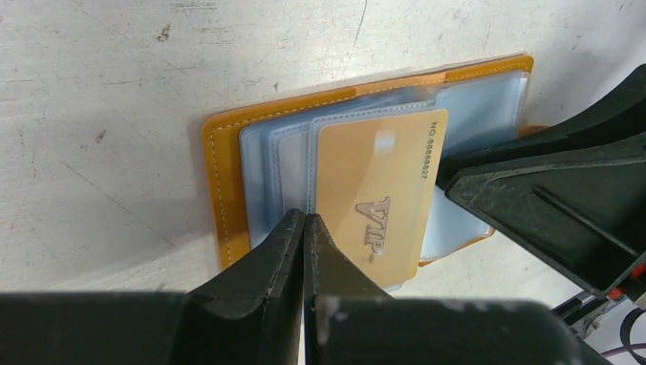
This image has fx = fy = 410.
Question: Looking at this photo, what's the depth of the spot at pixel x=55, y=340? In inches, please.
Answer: 1.2 inches

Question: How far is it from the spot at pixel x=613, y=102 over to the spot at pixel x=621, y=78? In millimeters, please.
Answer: 83 millimeters

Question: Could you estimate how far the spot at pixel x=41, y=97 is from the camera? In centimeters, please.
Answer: 10.3 centimeters

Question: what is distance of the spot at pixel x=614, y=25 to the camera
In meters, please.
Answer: 0.224 meters

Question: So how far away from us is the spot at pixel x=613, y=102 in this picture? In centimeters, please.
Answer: 19.5 centimeters

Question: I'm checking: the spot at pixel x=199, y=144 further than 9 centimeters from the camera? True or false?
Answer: true

